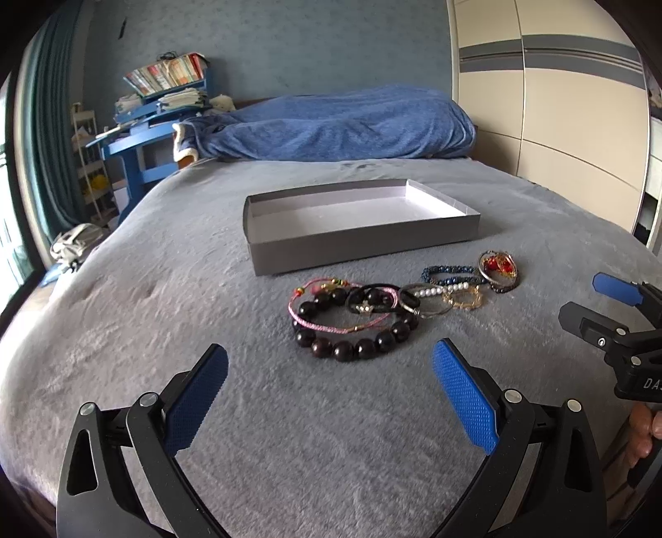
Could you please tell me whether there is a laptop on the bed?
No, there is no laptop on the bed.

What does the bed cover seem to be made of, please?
Soft, plush fabric

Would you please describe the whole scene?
This is a bedroom where several bracelets lie in a loose pile on a bed, next to an open, shallow container. Black gripper jaws with blue pads reach in from the bottom, and part of another gripper and a hand show at the right. Behind the bed there are a desk with books, a curtain and pale wardrobe doors.

Give me the range from the camera to the rumpled blue blanket at <331, 128>. (in metres)
0.957 meters.

